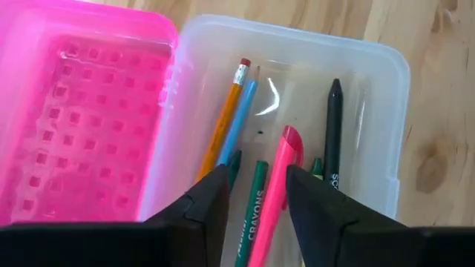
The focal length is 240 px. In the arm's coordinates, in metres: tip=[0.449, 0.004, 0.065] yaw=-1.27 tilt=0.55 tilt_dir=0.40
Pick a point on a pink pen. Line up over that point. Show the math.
Pink pen: pixel (276, 188)
Where the gripper would land: (259, 179)
Gap right in the image ≈ 0.011 m
Gap up in the image ≈ -0.006 m
Image right, in the arm's axes = (cos(yaw), sin(yaw)) = (cos(-1.27), sin(-1.27)) = (0.296, -0.955)
Image up, in the arm's axes = (-sin(yaw), cos(yaw)) = (0.955, 0.296)
Move = gap right × image right + gap up × image up = 0.011 × (0.296, -0.955) + (-0.006) × (0.955, 0.296) = (-0.002, -0.012) m
Goal = tip + move = (0.449, 0.004) + (-0.002, -0.012) = (0.447, -0.008) m
Distance to move = √((-0.002)² + (-0.012)²) = 0.012 m
Lined up to begin with (within 0.02 m)? 0.012 < 0.02, so yes
